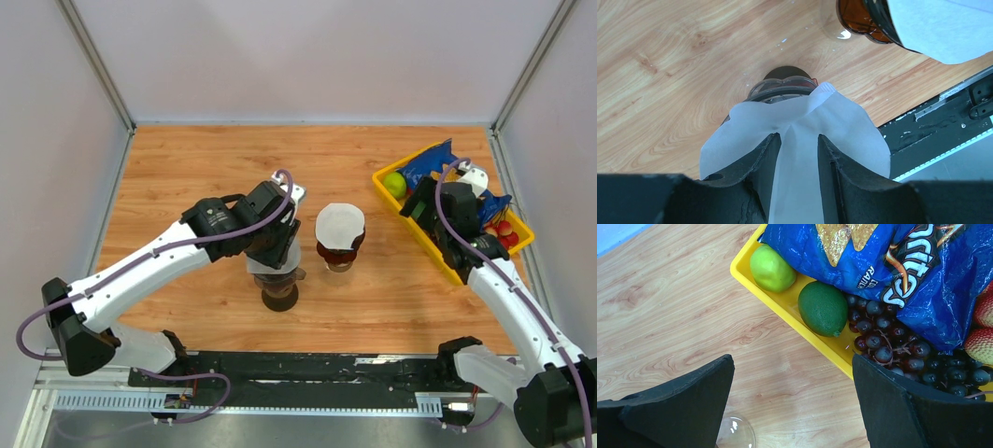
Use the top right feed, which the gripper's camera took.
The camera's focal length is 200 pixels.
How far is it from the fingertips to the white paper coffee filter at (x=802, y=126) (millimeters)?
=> My estimate: 10 mm.
